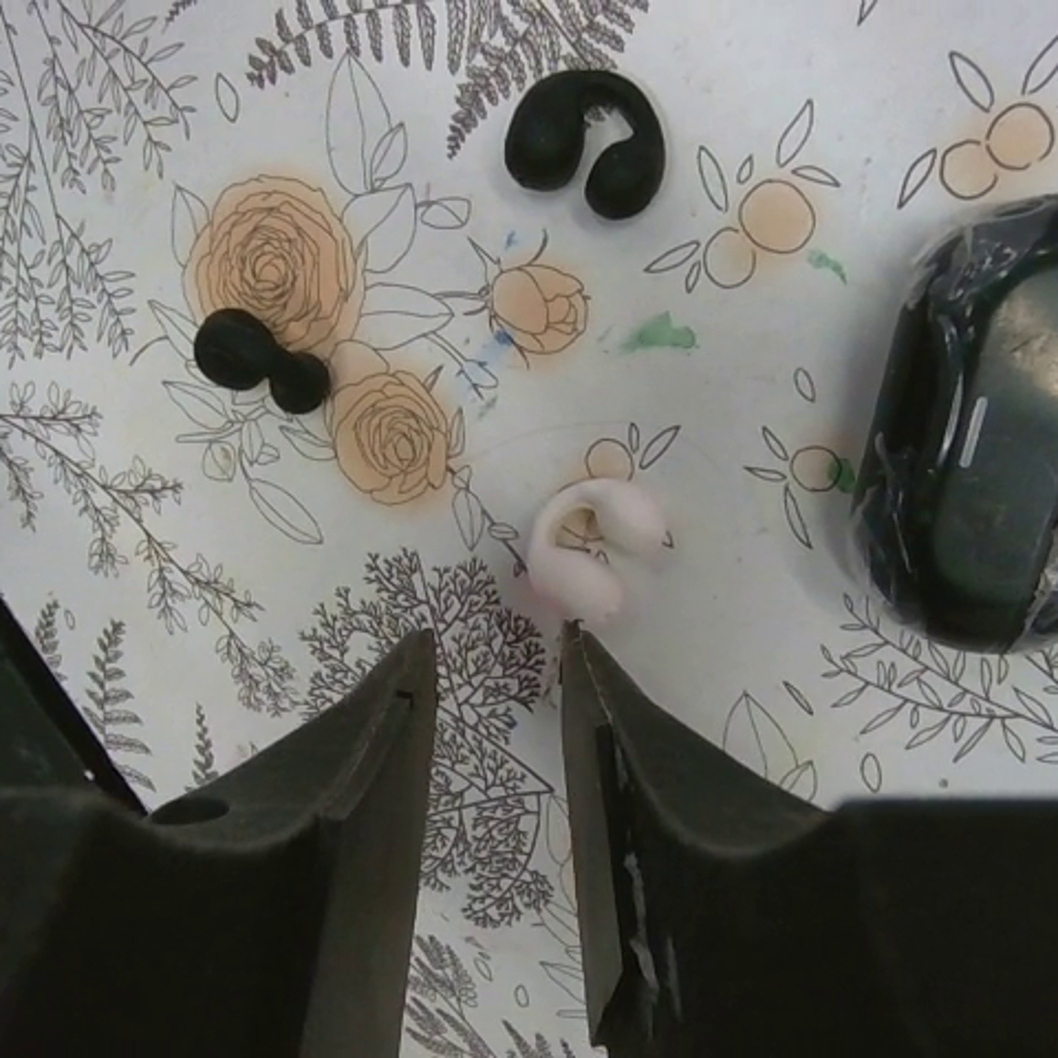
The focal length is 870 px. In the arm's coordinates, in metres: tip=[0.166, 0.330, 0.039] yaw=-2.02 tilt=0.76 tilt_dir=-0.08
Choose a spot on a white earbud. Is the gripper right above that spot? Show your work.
White earbud: pixel (576, 583)
Spot straight below the gripper: (540, 613)
Gap right in the picture: about 0.007 m
Gap up in the picture: about 0.007 m
Picture right, in the arm's axes = (cos(yaw), sin(yaw)) = (cos(-2.02), sin(-2.02)) = (-0.434, -0.901)
Picture up, in the arm's axes = (-sin(yaw), cos(yaw)) = (0.901, -0.434)
Move = gap right * picture right + gap up * picture up = 0.007 * (-0.434, -0.901) + 0.007 * (0.901, -0.434) = (0.003, -0.009) m
Target = tip + move = (0.166, 0.330) + (0.003, -0.009) = (0.169, 0.321) m
Length of the move = sqrt(0.003^2 + (-0.009)^2) = 0.009 m
Lined up (within 0.02 m)? 0.009 < 0.02, so yes
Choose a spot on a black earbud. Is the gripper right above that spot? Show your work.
Black earbud: pixel (545, 137)
Spot straight below the gripper: (540, 613)
Gap right in the picture: about 0.005 m
Gap up in the picture: about 0.084 m
Picture right, in the arm's axes = (cos(yaw), sin(yaw)) = (cos(-2.02), sin(-2.02)) = (-0.434, -0.901)
Picture up, in the arm's axes = (-sin(yaw), cos(yaw)) = (0.901, -0.434)
Move = gap right * picture right + gap up * picture up = 0.005 * (-0.434, -0.901) + 0.084 * (0.901, -0.434) = (0.074, -0.041) m
Target = tip + move = (0.166, 0.330) + (0.074, -0.041) = (0.240, 0.289) m
Length of the move = sqrt(0.074^2 + (-0.041)^2) = 0.085 m
Lined up (within 0.02 m)? 0.085 >= 0.02, so no
